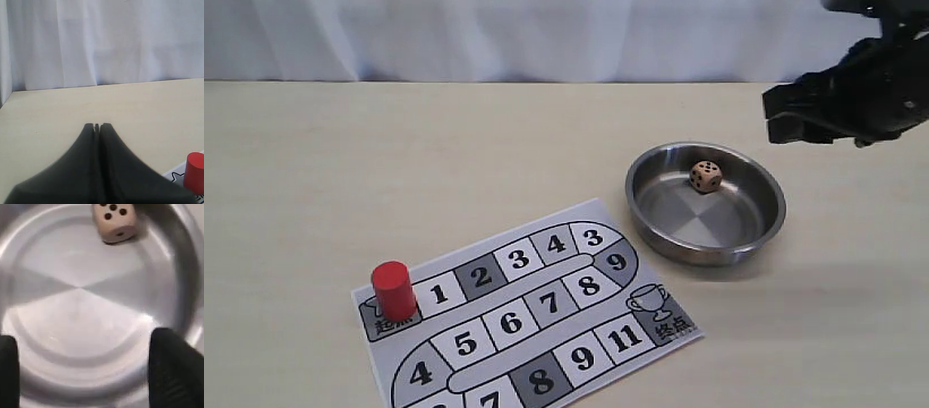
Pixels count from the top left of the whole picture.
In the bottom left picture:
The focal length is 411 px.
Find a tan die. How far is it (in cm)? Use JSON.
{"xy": [115, 217], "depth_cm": 29.4}
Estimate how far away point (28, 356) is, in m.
0.300
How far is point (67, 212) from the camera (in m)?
0.331
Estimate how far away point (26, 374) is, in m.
0.292
